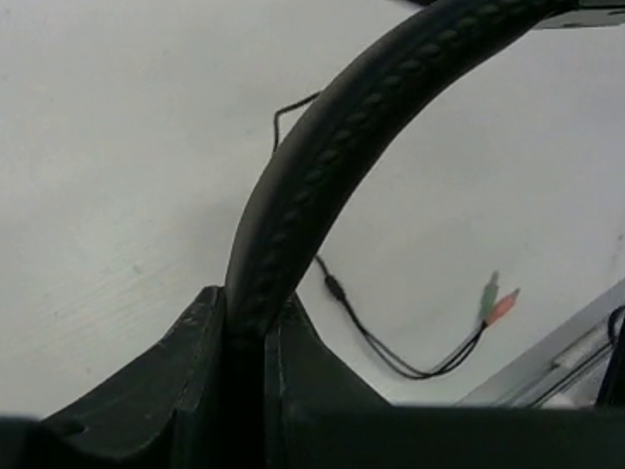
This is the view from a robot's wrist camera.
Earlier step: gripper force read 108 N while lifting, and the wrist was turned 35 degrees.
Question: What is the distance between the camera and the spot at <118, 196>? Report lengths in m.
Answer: The depth at the spot at <118, 196> is 0.492 m.

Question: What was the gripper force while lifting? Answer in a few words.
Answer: 108 N

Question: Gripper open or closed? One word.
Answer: Closed

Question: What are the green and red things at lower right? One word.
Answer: Plugs

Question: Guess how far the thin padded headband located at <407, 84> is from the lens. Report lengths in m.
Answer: Relative to the camera, the thin padded headband located at <407, 84> sits at a depth of 0.112 m.

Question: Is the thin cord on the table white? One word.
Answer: Black

